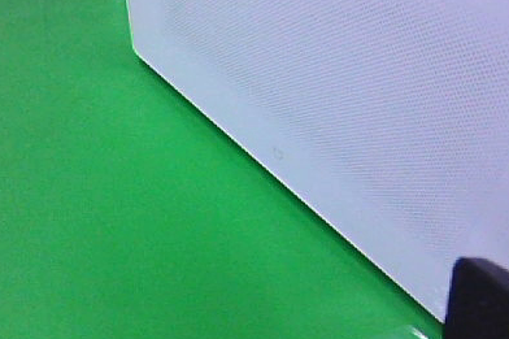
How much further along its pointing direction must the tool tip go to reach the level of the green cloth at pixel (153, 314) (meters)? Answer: Still 0.229m.
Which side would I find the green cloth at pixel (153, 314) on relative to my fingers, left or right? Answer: Easy: left.
